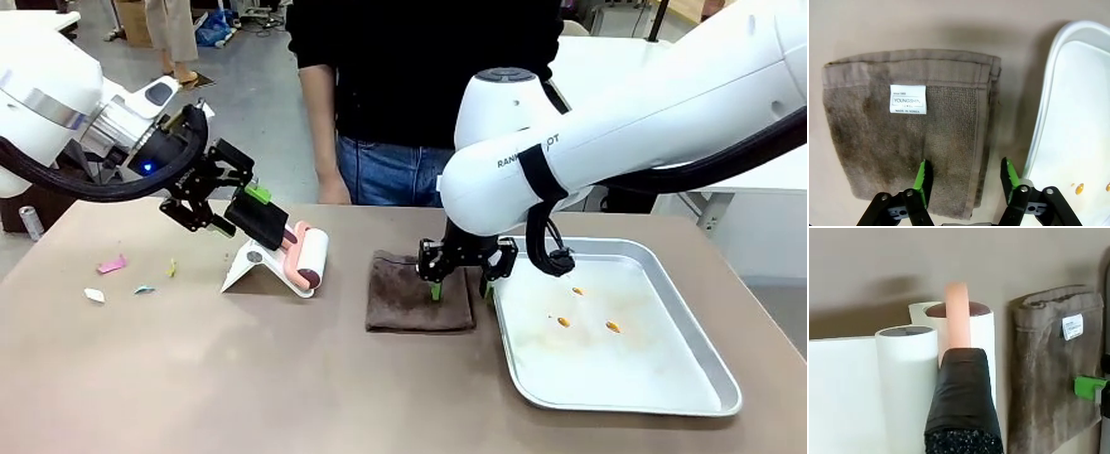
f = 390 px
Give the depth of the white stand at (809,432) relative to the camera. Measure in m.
~0.179 m.

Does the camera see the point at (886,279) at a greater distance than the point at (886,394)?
Yes.

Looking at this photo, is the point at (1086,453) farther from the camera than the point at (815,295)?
Yes.

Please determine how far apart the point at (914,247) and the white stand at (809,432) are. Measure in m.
~0.142 m.

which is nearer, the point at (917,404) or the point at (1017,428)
The point at (917,404).

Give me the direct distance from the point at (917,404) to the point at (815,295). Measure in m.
~0.099 m.

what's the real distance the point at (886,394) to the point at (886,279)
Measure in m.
~0.108 m.

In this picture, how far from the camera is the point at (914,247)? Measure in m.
~0.260 m.

